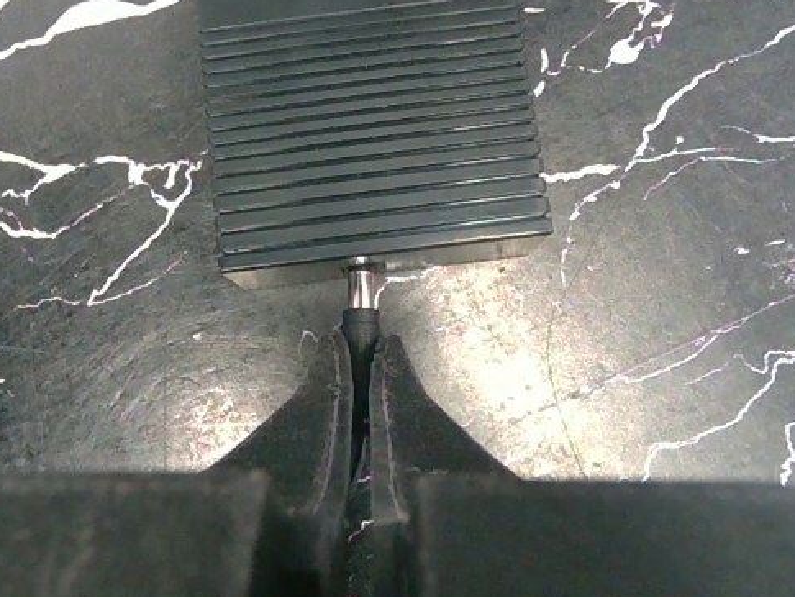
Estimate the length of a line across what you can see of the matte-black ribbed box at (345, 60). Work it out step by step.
True span ≈ 6.3 cm
Endpoints: (203, 74), (521, 45)
Apparent span = √((521 - 203)² + (74 - 45)²) = 319 px
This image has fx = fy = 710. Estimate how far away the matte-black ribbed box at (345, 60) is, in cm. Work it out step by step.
Distance from the camera = focal length · true span / apparent span = 710 · 6.3 / 319 = 14.0 cm
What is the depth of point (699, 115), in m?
0.166
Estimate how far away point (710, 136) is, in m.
0.166
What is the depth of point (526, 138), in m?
0.137
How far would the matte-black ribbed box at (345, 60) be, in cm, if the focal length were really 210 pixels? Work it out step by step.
Distance from the camera = focal length · true span / apparent span = 210 · 6.3 / 319 = 4.1 cm
